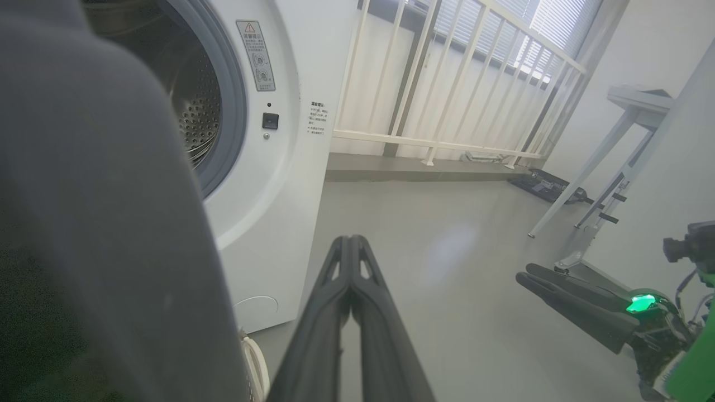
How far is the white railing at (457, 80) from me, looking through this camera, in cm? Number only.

144.0

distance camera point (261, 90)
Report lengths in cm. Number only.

35.5

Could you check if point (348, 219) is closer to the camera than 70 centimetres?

No.

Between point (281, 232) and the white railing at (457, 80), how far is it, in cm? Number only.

135.6

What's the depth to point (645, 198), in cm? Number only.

92.9

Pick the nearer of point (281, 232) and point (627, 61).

point (281, 232)

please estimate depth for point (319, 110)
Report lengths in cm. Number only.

39.2

